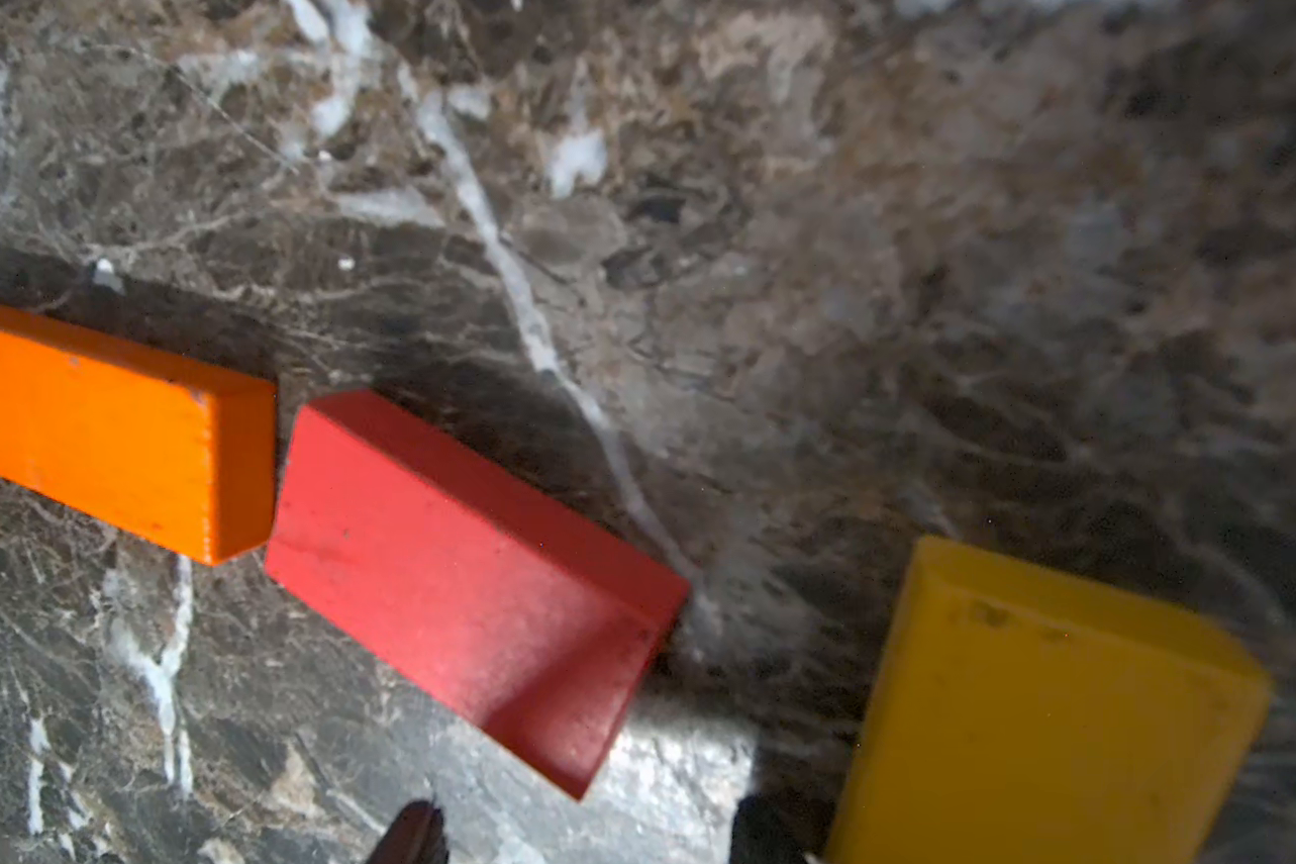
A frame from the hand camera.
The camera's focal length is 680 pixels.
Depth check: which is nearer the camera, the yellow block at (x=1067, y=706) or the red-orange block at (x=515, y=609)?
Pretty sure it's the yellow block.
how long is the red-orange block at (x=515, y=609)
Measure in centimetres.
close to 6.0 centimetres
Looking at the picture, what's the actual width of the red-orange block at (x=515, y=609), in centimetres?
My estimate is 3.2 centimetres.
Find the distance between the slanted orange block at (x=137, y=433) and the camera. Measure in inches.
4.6 inches from the camera.
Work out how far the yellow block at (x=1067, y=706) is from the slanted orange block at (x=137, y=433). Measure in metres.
About 0.135 metres apart.
